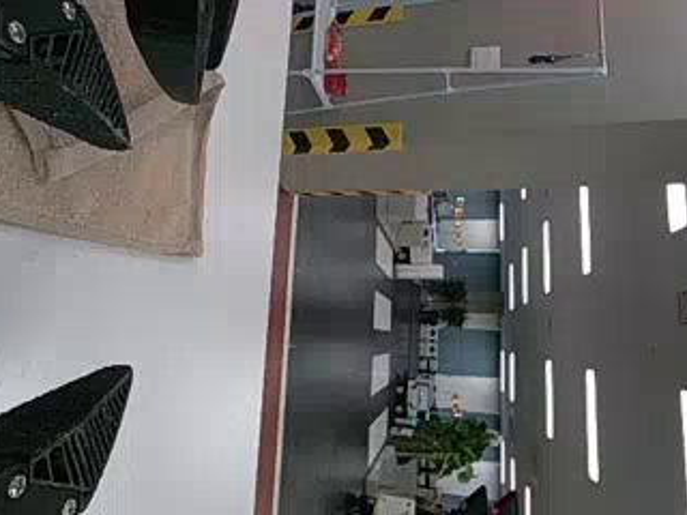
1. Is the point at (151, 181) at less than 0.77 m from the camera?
Yes
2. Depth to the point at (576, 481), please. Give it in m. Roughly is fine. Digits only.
6.3
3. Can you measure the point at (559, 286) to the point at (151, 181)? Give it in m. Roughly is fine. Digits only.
8.1
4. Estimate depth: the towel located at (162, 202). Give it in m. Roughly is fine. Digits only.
0.3
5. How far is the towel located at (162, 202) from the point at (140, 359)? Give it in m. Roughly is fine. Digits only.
0.1
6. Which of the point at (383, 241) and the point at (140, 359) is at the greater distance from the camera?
point at (383, 241)
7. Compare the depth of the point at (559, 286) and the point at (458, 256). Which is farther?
point at (458, 256)
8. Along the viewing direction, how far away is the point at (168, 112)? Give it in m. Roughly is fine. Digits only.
0.3
